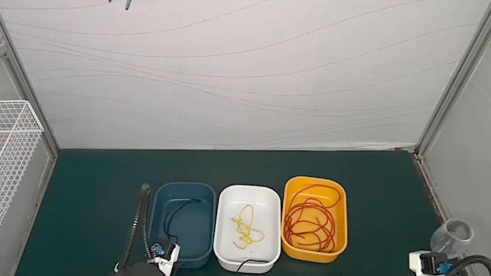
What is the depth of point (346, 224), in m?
0.983
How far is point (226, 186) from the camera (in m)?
1.051
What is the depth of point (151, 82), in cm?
107.9
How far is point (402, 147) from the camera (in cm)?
126.4
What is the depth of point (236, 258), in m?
0.981
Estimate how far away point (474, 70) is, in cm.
102.7
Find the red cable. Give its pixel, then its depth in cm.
(309, 220), 106.8 cm
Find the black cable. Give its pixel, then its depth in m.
(193, 199), 1.100 m
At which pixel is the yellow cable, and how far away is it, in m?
(244, 223), 1.019 m
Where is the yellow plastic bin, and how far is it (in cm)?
(314, 209), 109.8 cm
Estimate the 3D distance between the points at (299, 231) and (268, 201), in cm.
11.8
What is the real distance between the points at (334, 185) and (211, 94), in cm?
43.4
